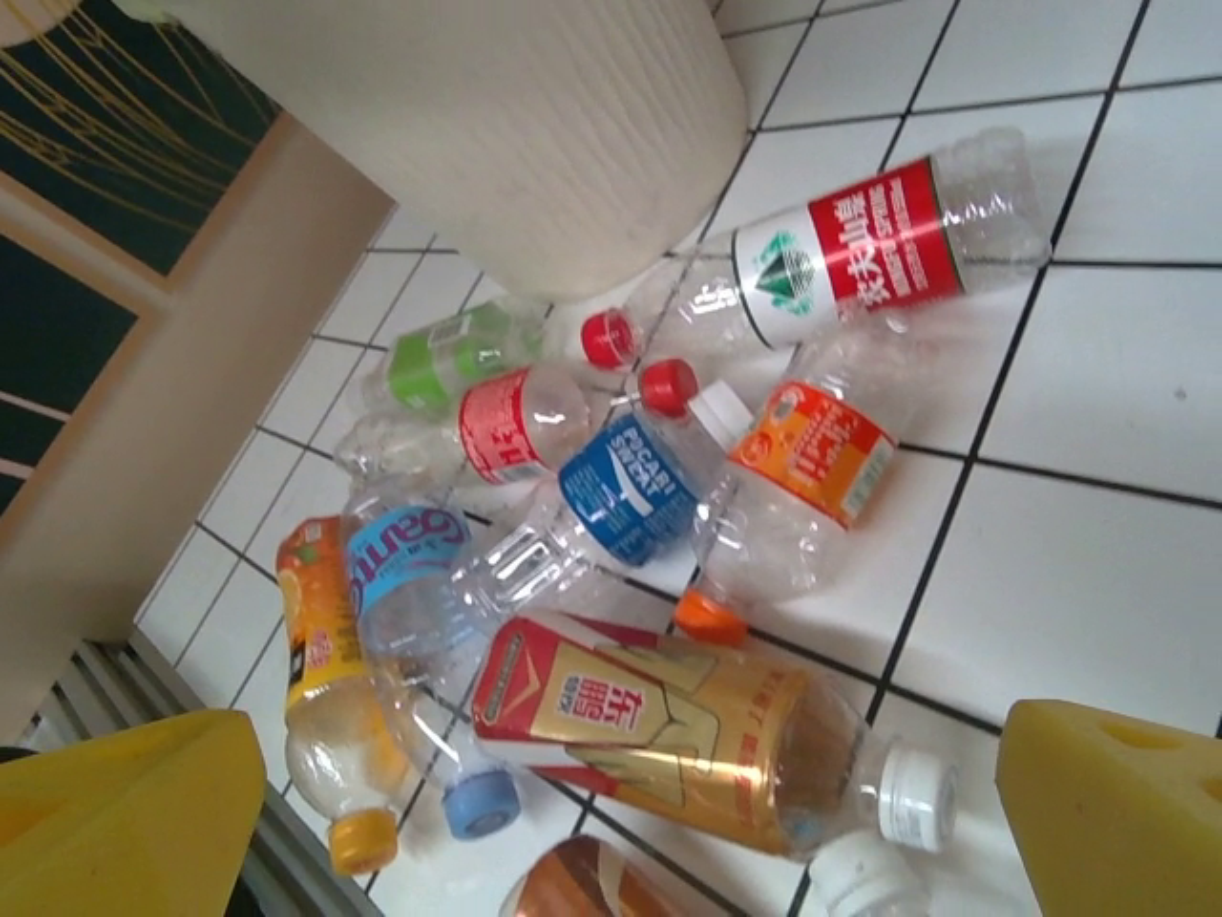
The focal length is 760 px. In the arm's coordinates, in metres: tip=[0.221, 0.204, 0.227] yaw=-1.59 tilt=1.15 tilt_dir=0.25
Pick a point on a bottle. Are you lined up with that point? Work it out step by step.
Bottle: pixel (948, 224)
Where the gripper would land if lowered vertically: (981, 892)
Offset right in the picture ≈ 0.064 m, ignoring height (the point only appears left of the landing spot because of the viewpoint)
Offset up in the picture ≈ 0.230 m
Picture right, in the arm's axes = (cos(yaw), sin(yaw)) = (cos(-1.59), sin(-1.59)) = (-0.019, -1.000)
Picture up, in the arm's axes = (-sin(yaw), cos(yaw)) = (1.000, -0.019)
Move = offset right × picture right + offset up × picture up = 0.064 × (-0.019, -1.000) + 0.230 × (1.000, -0.019) = (0.229, -0.068) m
Target = tip + move = (0.221, 0.204) + (0.229, -0.068) = (0.450, 0.136) m
Length of the move = √(0.229² + (-0.068)²) = 0.239 m
Lined up (within 0.02 m)? 0.239 ≥ 0.02, so no
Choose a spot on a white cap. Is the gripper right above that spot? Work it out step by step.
White cap: pixel (863, 877)
Where the gripper would land if lowered vertically: (981, 892)
Offset right in the picture ≈ -0.026 m
Offset up in the picture ≈ 0.003 m
Picture right, in the arm's axes = (cos(yaw), sin(yaw)) = (cos(-1.59), sin(-1.59)) = (-0.019, -1.000)
Picture up, in the arm's axes = (-sin(yaw), cos(yaw)) = (1.000, -0.019)
Move = offset right × picture right + offset up × picture up = -0.026 × (-0.019, -1.000) + 0.003 × (1.000, -0.019) = (0.003, 0.026) m
Target = tip + move = (0.221, 0.204) + (0.003, 0.026) = (0.224, 0.230) m
Length of the move = √(0.003² + 0.026²) = 0.026 m
Lined up (within 0.02 m)? 0.026 ≥ 0.02, so no
